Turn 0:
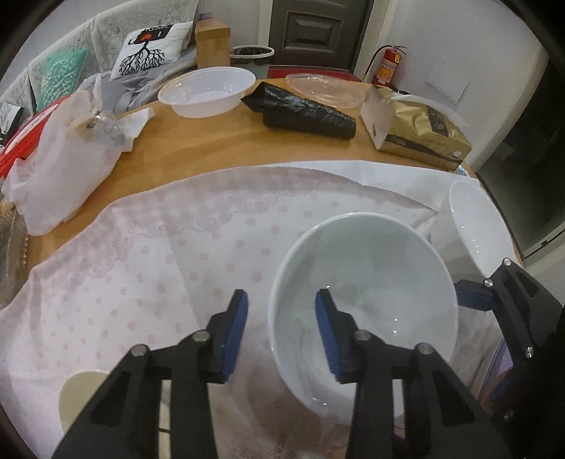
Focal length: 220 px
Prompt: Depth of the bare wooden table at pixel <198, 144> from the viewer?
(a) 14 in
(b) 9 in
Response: b

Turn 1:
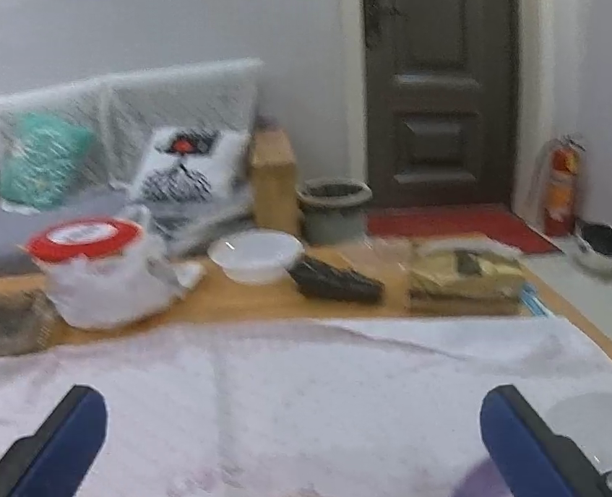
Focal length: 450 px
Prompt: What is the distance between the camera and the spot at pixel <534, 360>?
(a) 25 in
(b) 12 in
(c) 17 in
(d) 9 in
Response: c

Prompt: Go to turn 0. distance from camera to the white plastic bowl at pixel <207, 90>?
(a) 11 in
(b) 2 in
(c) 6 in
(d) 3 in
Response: a

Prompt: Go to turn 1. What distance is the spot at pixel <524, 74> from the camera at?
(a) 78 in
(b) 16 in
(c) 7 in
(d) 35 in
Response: a

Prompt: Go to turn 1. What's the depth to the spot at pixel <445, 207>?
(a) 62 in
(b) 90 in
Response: b

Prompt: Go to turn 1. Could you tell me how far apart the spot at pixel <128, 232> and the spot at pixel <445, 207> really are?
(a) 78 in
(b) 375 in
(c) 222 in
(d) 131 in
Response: a

